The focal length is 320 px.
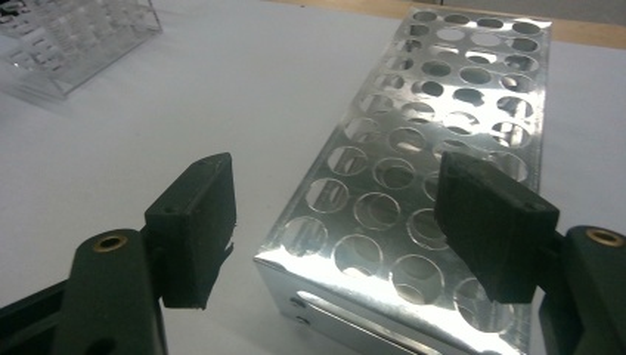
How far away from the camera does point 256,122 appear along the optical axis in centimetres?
29.6

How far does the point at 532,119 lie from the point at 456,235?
4.66 inches

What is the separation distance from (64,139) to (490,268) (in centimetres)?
35.8

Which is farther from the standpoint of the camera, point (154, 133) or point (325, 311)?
point (154, 133)

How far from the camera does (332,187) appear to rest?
0.496 feet

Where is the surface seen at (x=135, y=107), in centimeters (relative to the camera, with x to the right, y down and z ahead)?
(-17.9, -7.1, 32.3)

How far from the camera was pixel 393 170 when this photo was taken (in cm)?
15.4

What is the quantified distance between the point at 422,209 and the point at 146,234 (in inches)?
4.28

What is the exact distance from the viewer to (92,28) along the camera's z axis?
0.351 m

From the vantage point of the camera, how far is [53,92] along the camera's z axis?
34.2cm

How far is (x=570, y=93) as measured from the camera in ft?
0.952

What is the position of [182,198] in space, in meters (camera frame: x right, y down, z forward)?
(-0.031, 0.005, 0.075)

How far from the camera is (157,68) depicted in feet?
1.198

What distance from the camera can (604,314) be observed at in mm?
50

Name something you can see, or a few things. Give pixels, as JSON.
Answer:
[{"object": "metal rack", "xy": [434, 156]}]

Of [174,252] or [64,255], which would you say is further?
[64,255]

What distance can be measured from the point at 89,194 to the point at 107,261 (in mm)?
236
